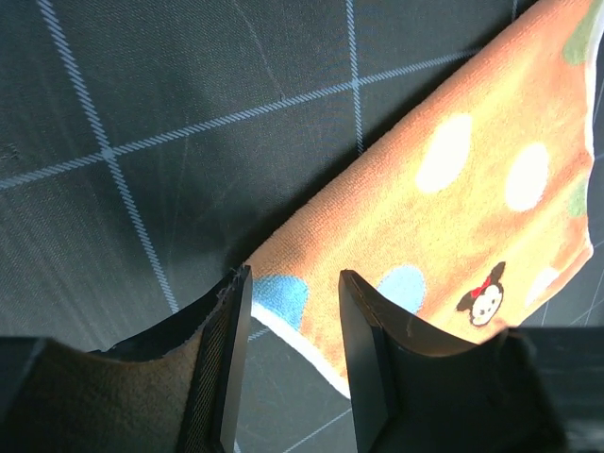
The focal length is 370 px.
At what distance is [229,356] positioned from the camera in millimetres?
99

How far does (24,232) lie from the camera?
4.80 inches

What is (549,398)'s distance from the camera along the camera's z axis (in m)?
0.03

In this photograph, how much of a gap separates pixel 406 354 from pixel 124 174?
0.11 m

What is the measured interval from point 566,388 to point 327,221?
14.0 cm

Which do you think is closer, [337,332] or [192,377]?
[192,377]

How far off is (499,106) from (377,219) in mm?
94

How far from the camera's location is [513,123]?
21.4cm

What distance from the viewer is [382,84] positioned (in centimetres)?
16.9

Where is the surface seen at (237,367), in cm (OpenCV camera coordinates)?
(-2.0, 4.2, 11.2)

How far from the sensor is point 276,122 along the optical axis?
15.1 centimetres

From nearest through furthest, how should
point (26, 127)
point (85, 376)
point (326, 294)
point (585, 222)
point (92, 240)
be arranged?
point (85, 376), point (26, 127), point (92, 240), point (326, 294), point (585, 222)

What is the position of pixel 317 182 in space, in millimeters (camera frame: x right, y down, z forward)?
(7, -21, 173)

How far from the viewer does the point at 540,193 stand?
25.6 cm

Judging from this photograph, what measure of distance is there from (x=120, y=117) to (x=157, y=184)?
0.03m

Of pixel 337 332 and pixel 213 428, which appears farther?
pixel 337 332

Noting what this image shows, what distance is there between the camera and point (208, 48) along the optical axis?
12.8cm

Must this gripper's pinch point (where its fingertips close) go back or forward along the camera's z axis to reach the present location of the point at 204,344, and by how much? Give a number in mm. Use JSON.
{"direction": "back", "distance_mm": 73}

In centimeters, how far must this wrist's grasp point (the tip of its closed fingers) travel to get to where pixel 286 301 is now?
2.5

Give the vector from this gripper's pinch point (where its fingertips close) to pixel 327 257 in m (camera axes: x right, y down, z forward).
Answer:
(0.015, -0.005, 0.029)

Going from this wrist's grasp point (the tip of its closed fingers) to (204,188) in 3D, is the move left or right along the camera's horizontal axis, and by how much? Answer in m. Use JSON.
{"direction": "left", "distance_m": 0.036}

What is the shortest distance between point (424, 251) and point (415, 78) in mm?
98

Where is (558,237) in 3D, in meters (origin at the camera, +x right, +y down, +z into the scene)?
(0.207, 0.007, 0.298)

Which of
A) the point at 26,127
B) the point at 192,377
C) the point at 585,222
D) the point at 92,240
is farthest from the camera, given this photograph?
the point at 585,222

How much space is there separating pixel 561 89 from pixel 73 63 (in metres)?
0.26

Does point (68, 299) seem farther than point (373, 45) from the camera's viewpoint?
No

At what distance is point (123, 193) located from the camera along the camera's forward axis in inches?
5.23
